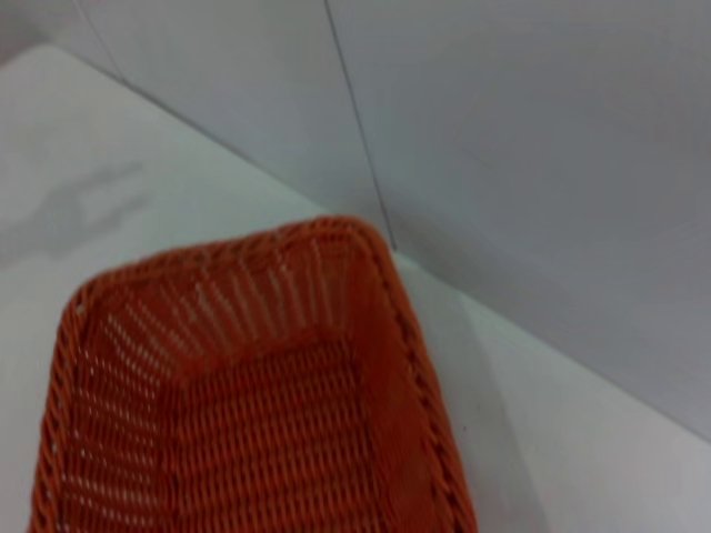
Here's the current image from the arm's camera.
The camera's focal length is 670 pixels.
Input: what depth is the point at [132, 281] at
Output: 0.434 m
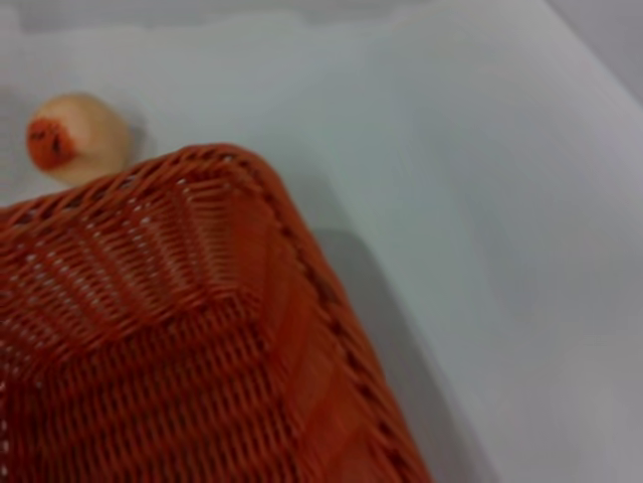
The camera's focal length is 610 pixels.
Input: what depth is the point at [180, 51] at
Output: 0.459 m
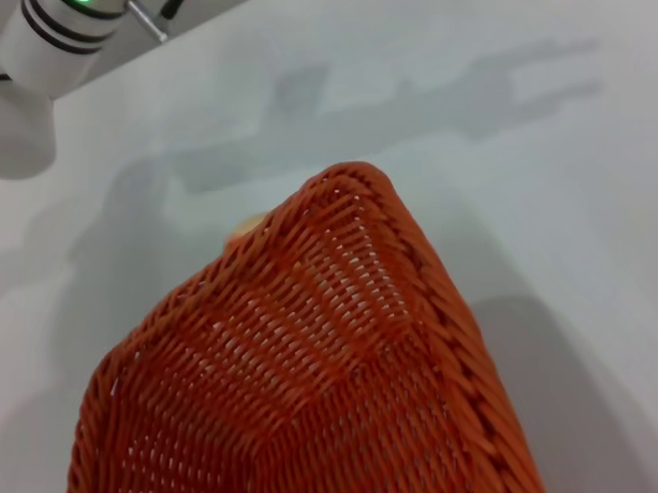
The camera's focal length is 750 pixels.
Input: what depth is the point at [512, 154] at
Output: 0.508 m
